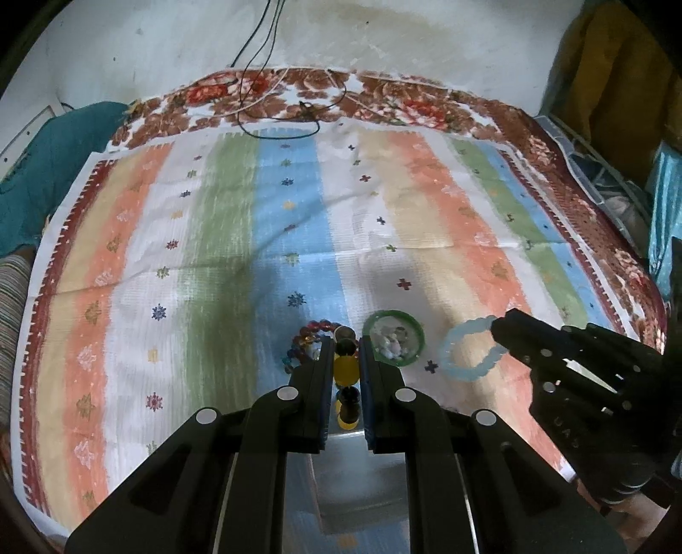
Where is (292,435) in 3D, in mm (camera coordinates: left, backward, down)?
(15, -64, 44)

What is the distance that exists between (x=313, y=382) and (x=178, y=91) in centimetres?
95.2

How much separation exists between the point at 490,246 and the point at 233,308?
1.393 feet

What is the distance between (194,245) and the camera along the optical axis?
33.4cm

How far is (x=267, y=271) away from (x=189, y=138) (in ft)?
1.49

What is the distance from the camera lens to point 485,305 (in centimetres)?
34.9

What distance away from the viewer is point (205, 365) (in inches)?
9.89

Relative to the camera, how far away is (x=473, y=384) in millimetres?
280

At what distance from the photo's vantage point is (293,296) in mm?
318

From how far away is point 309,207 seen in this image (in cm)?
40.2

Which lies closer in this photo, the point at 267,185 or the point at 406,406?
the point at 406,406

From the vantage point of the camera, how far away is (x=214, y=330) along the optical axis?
0.907ft

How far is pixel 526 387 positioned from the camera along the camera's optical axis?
0.28 meters

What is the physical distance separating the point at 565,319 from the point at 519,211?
11.20 inches

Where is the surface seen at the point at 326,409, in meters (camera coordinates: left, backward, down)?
(0.006, -0.076, 0.041)

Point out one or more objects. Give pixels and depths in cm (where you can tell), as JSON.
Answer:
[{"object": "green bangle", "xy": [394, 343]}, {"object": "striped cloth", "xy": [221, 239], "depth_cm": 34.7}, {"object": "pale blue bracelet", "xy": [467, 354]}]

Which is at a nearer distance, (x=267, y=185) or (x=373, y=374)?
(x=373, y=374)

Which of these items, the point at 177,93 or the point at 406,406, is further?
the point at 177,93
